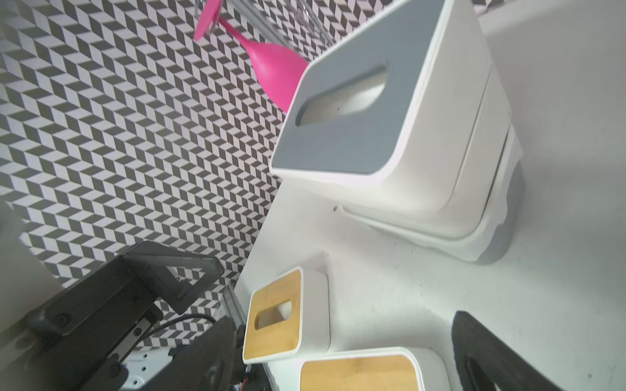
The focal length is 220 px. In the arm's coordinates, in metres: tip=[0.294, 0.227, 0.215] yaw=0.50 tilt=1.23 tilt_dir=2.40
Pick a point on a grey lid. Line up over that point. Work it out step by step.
Grey lid: at (349, 143)
Where the gripper would land: (469, 355)
Gap right in the image ≈ 0.018 m, after correcting for the viewing angle (in raw pixels, the point is left of the landing spot)
Gap up in the image ≈ 0.097 m
Image right, in the arm's axes = (cos(yaw), sin(yaw)) = (cos(0.50), sin(0.50)) = (0.878, 0.479)
Image up, in the arm's axes = (-sin(yaw), cos(yaw)) = (-0.479, 0.878)
Move = gap right × image right + gap up × image up = 0.018 × (0.878, 0.479) + 0.097 × (-0.479, 0.878) = (-0.031, 0.094) m
Goal = tip + move = (0.294, 0.227) + (-0.031, 0.094) = (0.263, 0.321) m
Length of the move = √((-0.031)² + 0.094²) = 0.099 m
Lined up before moving (within 0.02 m)? 0.099 ≥ 0.02, so no
